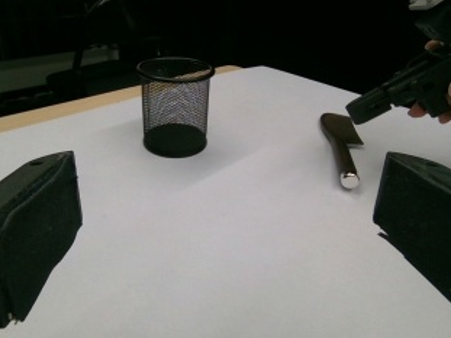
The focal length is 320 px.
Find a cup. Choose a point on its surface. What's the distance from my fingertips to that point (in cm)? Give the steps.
Where the fingertips would meet: pixel (235, 169), depth ≈ 11.2 cm
Cup: pixel (180, 131), depth ≈ 36.6 cm
Forward = object depth - fingertip depth = 36.6 - 11.2 = 25.4 cm
Right of the fingertips ≈ -4.1 cm
Down from the fingertips ≈ -4.0 cm
Total distance = √(forward² + right² + down²) = √(25.4² + (-4.1)² + (-4.0)²) = 26.0 cm
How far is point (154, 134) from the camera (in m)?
0.372
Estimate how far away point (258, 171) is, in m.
0.369
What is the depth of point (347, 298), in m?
0.234
